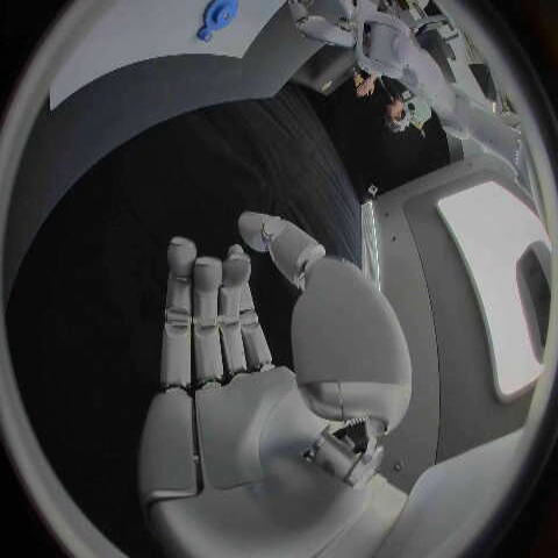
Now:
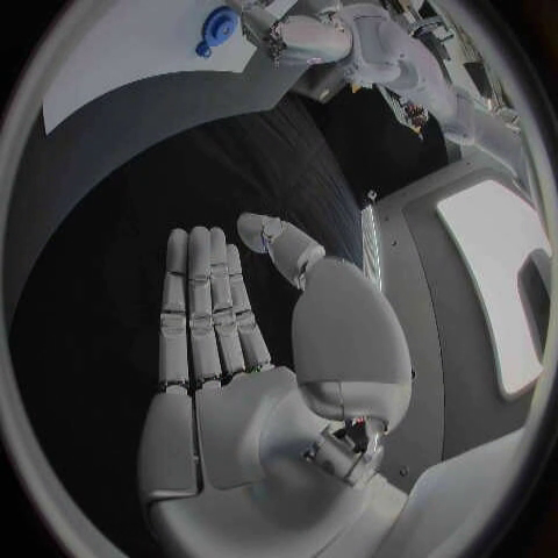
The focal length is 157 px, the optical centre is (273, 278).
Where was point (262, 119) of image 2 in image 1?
[262, 107]
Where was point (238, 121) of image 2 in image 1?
[239, 110]
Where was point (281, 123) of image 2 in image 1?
[283, 114]
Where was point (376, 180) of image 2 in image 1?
[376, 175]
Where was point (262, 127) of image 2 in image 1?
[262, 116]
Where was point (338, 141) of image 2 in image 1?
[340, 134]
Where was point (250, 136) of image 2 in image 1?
[250, 125]
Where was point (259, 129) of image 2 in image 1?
[260, 118]
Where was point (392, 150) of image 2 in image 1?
[394, 146]
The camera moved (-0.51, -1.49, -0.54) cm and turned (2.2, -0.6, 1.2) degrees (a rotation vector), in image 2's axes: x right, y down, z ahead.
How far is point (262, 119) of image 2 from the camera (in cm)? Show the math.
Same point in image 1: (262, 107)
Lens distortion: too large to triangulate
Estimated depth ≈ 105.8 cm
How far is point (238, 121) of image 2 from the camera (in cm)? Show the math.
Same point in image 1: (239, 110)
Lens distortion: too large to triangulate
Estimated depth ≈ 86.6 cm
